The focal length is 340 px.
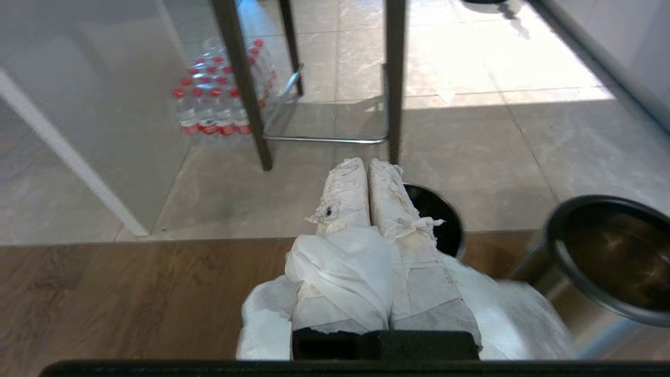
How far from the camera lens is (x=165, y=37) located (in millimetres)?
1056

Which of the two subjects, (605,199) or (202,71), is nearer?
(605,199)

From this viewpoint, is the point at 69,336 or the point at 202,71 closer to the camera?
the point at 69,336

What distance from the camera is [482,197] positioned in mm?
955

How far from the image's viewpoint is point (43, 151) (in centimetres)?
125.6

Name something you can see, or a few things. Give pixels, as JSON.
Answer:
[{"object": "trash bag", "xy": [339, 272]}]

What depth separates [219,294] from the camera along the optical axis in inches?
32.57

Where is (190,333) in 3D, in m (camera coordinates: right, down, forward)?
(-0.331, 0.325, 0.769)

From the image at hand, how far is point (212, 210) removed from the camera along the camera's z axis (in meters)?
1.00

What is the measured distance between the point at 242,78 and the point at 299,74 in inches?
17.65

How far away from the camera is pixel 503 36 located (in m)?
1.57

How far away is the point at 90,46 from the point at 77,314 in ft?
2.08

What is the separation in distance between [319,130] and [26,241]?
941 millimetres

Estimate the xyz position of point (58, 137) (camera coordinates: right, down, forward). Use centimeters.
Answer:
(-56.2, -10.8, 68.3)

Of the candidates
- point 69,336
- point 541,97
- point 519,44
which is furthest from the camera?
point 519,44

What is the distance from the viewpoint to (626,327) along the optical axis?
1.456 ft

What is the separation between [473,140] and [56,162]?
1.46 m

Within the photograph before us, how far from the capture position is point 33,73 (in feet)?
2.08
